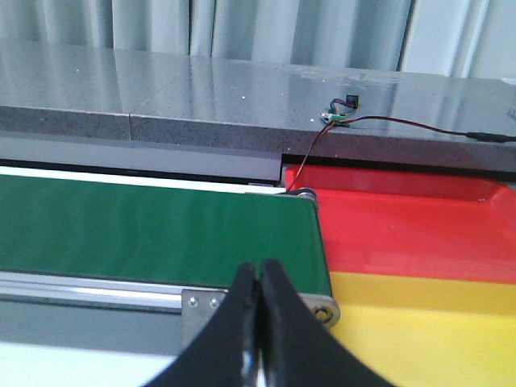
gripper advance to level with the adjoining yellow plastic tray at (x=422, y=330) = 187 millimetres.
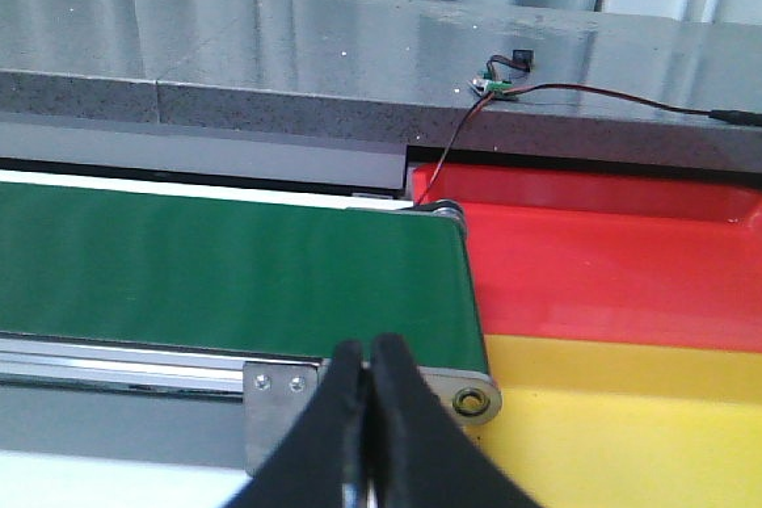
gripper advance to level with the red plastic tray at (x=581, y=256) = 384 millimetres.
